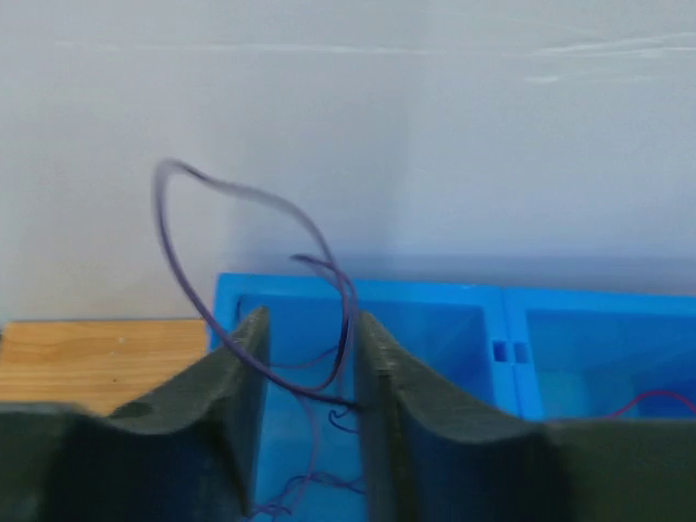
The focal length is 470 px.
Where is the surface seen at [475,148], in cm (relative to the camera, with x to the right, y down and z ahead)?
(5.4, -4.8, 20.5)

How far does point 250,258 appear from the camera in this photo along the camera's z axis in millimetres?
273

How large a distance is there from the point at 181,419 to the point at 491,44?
15.2 cm

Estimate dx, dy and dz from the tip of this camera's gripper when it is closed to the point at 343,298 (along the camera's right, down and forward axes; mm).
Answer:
(9, 1, 98)

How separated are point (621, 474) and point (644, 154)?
0.744ft

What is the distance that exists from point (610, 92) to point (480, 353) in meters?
0.134

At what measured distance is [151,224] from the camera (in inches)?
9.26

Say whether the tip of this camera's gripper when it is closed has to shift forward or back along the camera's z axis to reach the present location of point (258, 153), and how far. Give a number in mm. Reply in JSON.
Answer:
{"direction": "forward", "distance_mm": 48}

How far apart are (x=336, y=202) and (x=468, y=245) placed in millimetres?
91

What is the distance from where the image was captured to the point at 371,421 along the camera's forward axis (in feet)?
0.376

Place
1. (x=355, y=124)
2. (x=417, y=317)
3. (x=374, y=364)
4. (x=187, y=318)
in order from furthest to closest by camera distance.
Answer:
(x=187, y=318) > (x=417, y=317) > (x=355, y=124) > (x=374, y=364)

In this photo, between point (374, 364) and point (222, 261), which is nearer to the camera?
point (374, 364)

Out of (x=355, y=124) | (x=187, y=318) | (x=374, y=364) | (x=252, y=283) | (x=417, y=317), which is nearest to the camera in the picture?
(x=374, y=364)

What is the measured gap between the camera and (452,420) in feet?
0.234

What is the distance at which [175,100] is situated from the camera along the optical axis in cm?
16.8

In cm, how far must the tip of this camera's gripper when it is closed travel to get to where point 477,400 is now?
7.3

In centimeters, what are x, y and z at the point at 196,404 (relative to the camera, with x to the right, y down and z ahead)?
(-2.5, 2.4, 7.6)

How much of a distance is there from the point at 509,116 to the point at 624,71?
4.0 centimetres

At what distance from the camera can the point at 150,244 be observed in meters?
0.252

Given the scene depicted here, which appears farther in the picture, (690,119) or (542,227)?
(542,227)

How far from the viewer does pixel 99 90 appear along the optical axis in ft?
0.530

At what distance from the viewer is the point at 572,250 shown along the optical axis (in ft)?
0.968

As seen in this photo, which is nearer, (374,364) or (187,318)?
(374,364)

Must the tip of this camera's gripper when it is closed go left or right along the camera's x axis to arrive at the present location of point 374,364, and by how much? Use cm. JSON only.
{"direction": "right", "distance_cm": 1.8}

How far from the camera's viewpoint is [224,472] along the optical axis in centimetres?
7.8

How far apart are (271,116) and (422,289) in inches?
4.89

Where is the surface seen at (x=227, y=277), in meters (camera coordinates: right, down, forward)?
(-0.064, 0.009, 0.246)
